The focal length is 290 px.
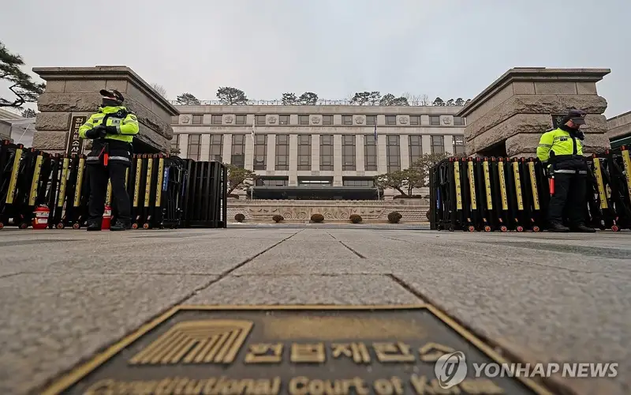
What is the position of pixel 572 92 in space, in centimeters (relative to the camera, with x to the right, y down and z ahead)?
(654, -266, 733)

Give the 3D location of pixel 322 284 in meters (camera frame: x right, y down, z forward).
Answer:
(0.02, 0.27, 0.88)

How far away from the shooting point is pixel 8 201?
4598mm

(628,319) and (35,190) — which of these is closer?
(628,319)

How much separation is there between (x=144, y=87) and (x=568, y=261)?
353 inches

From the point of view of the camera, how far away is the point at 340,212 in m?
25.6

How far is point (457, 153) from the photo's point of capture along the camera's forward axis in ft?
136

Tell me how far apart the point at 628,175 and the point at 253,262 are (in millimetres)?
6988

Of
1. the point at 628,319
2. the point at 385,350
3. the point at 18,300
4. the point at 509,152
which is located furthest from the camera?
the point at 509,152

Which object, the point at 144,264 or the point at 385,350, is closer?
the point at 385,350

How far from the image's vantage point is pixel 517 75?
7246mm

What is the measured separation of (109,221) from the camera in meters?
4.51

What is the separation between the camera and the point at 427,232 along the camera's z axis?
5.23 metres

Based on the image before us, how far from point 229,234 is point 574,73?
920 centimetres

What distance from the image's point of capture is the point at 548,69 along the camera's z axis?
7262 mm

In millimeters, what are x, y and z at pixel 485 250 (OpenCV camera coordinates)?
(1127, 348, 1907)

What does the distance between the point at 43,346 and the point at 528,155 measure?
842 centimetres

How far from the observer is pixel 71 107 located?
703 centimetres

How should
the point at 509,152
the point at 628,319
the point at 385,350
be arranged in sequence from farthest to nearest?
the point at 509,152, the point at 628,319, the point at 385,350

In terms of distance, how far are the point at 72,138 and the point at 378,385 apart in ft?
29.3

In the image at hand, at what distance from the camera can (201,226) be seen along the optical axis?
6707 millimetres

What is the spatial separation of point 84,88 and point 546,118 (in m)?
11.4

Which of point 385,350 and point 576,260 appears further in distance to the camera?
point 576,260
